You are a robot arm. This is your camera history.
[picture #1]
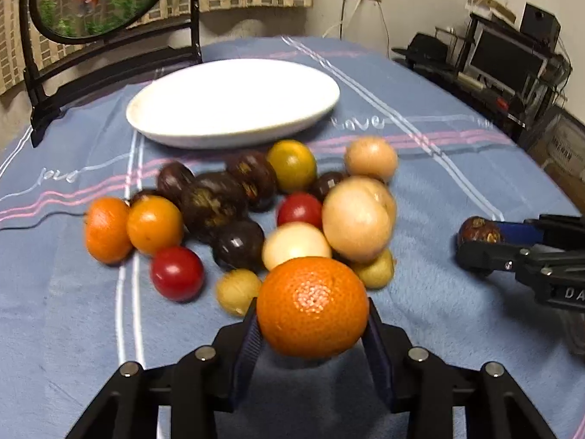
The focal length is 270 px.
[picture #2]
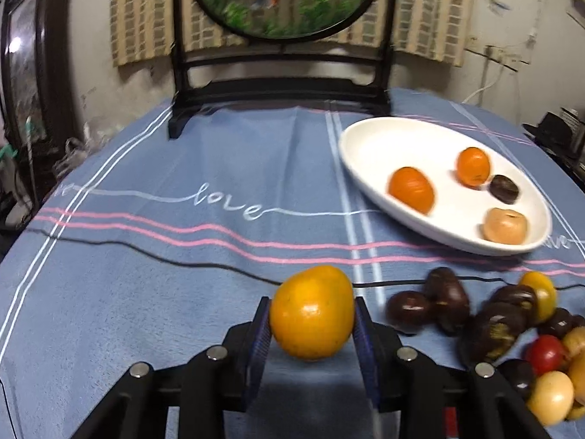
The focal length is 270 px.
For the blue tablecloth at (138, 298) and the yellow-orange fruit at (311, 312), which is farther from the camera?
the blue tablecloth
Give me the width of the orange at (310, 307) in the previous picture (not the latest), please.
0.044 meters
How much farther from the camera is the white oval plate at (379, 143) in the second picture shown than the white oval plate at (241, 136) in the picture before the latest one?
0.107 meters
